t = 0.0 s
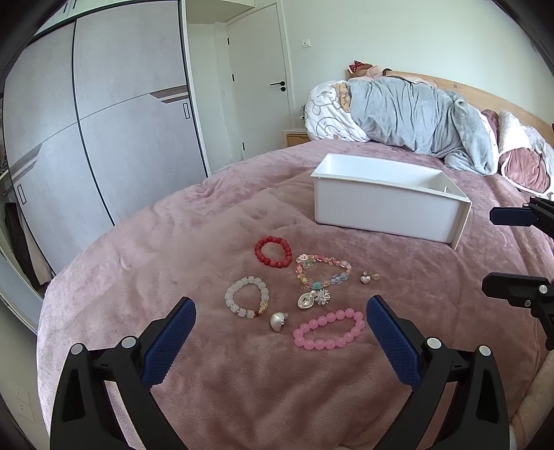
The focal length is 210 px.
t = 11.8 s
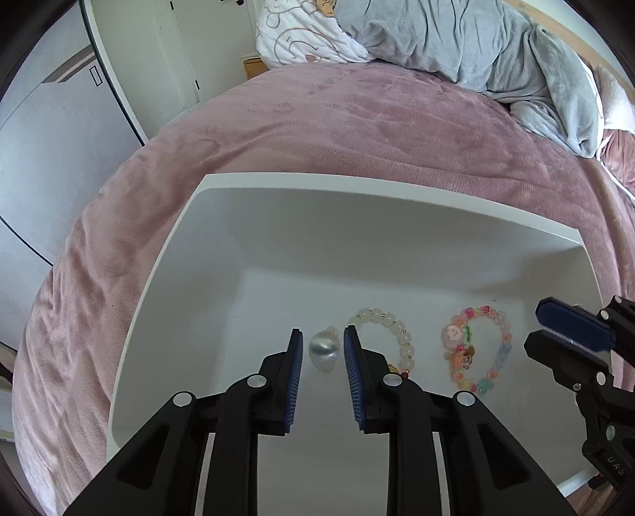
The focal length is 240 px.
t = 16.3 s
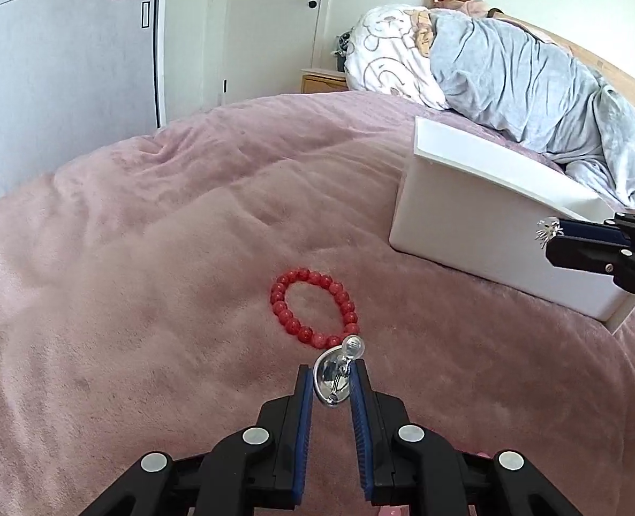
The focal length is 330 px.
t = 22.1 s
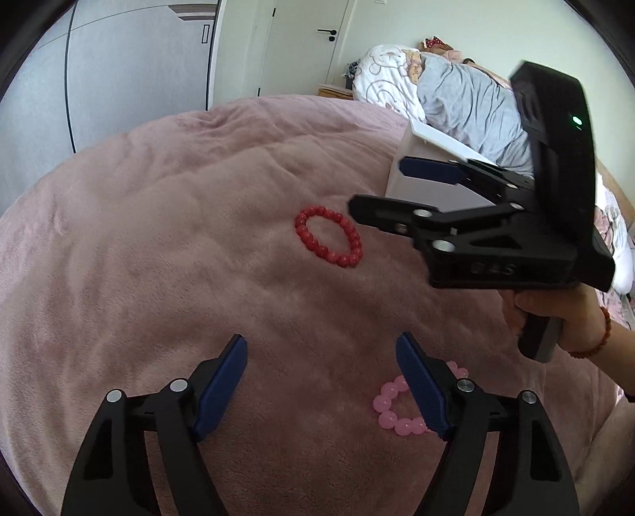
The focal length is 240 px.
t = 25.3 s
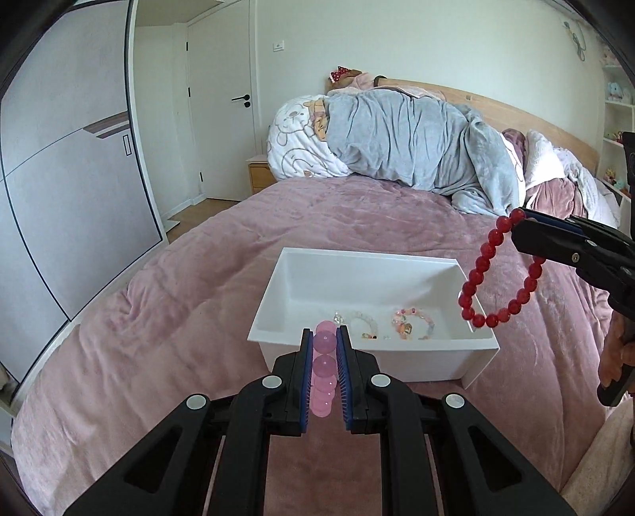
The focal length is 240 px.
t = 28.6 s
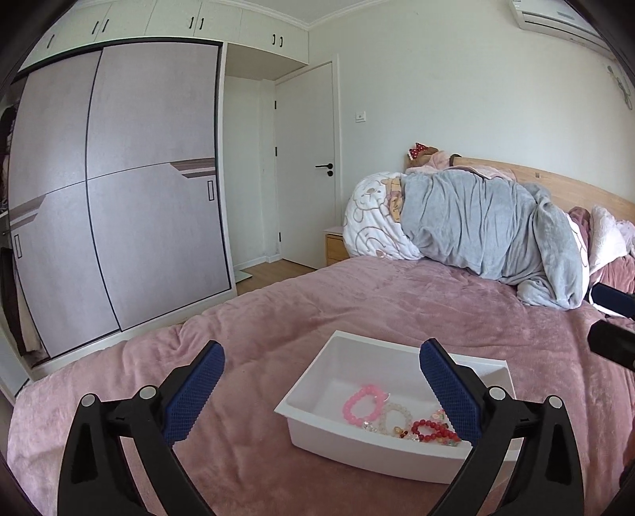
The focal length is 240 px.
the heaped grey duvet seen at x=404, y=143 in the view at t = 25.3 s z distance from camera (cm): 82.2
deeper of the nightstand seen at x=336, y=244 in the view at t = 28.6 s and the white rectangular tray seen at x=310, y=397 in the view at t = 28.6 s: nightstand
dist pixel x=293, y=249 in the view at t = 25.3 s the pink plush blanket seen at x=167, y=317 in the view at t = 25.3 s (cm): 25.2
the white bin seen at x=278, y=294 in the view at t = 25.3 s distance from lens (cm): 35.6
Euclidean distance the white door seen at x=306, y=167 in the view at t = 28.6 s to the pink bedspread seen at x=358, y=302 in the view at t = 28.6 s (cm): 186.6
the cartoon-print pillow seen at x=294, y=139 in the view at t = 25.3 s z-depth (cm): 87.7
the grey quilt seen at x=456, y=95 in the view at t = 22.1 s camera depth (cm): 68.2
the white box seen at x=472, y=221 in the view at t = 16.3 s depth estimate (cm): 25.9
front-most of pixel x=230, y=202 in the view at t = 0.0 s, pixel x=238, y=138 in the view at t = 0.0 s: pixel x=230, y=202 in the view at t = 0.0 s
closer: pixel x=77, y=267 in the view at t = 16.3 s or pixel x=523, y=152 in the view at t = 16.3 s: pixel x=77, y=267 in the view at t = 16.3 s
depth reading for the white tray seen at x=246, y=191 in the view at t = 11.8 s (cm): 13.5
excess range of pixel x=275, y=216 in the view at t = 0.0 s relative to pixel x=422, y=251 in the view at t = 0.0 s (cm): 11.7
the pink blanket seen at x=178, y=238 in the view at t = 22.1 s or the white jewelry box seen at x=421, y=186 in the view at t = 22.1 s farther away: white jewelry box
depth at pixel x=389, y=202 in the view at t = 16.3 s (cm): 36.6
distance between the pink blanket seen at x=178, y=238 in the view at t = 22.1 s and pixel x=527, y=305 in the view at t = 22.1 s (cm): 25.7
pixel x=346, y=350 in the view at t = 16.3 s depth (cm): 12.3
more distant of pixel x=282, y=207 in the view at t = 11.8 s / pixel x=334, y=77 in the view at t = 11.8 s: pixel x=334, y=77 in the view at t = 11.8 s
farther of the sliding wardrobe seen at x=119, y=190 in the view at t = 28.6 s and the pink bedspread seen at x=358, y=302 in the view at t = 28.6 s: sliding wardrobe
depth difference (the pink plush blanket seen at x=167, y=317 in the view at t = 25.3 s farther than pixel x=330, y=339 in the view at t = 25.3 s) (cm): 24.0
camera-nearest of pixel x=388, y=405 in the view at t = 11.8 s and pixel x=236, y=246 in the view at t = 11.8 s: pixel x=388, y=405 in the view at t = 11.8 s
